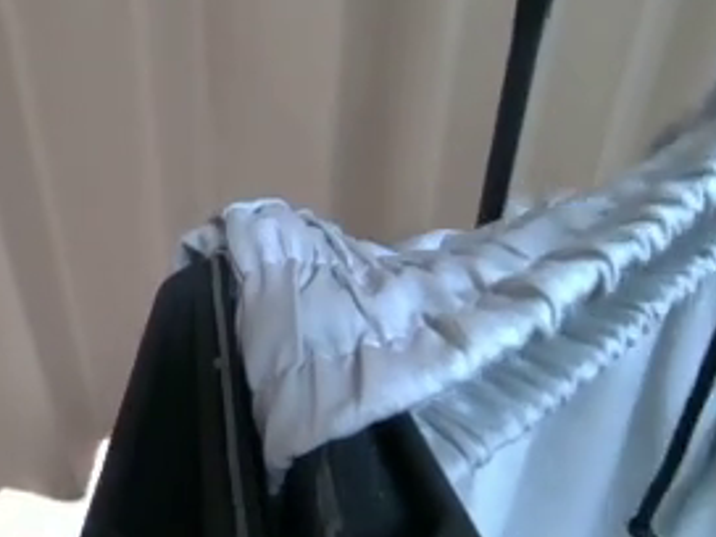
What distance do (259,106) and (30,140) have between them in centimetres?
25.7

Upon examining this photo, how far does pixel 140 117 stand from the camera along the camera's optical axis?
33.56 inches

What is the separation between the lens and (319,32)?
0.933 meters

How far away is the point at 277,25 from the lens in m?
0.895

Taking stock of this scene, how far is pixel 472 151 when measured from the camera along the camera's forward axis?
1187 mm

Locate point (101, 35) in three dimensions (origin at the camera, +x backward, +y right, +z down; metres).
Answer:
(-0.778, -0.239, -0.217)

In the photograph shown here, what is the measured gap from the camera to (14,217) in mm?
819

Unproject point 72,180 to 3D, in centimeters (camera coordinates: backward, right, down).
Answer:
(-84.5, -29.3, -9.2)

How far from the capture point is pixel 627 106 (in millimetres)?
1353

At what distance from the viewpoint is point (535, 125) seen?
4.101 ft

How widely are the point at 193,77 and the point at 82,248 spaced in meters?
0.216

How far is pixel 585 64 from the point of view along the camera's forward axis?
48.63 inches

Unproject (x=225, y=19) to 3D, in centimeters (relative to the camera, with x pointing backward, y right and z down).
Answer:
(-85.6, -13.6, -24.6)

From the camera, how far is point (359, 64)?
0.990 metres
